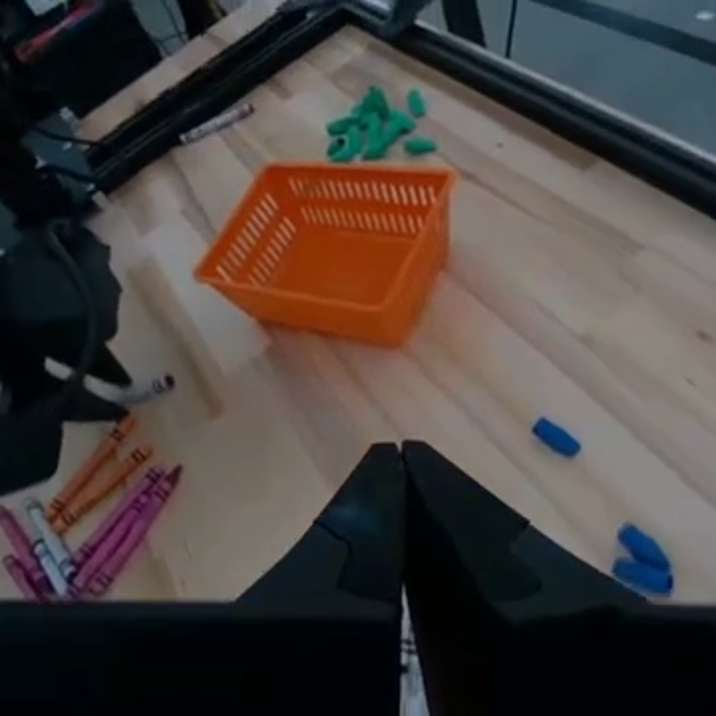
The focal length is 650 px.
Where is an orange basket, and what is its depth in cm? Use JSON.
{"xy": [325, 257], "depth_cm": 47.6}
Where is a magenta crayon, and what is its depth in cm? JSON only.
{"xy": [12, 563], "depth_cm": 42.4}
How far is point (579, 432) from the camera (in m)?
0.337
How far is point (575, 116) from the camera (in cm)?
44.4
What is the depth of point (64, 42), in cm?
228.6
